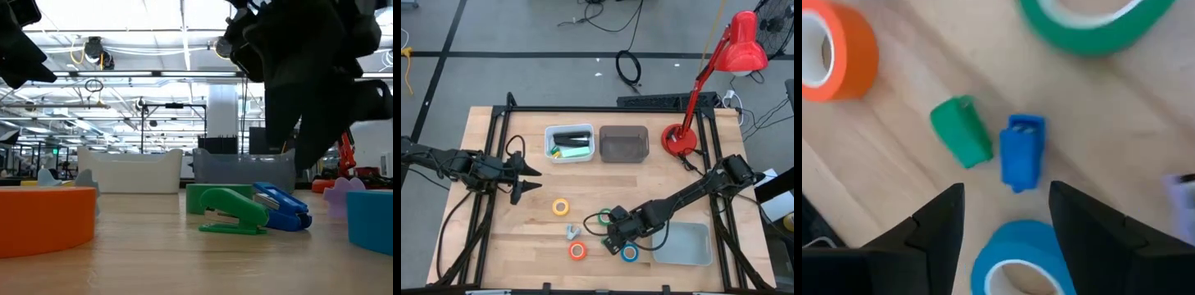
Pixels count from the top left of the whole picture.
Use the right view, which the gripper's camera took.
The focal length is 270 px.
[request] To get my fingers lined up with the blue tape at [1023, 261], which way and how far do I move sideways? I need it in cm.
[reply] 1.2 cm right
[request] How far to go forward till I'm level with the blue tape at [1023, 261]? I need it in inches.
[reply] 0.5 in
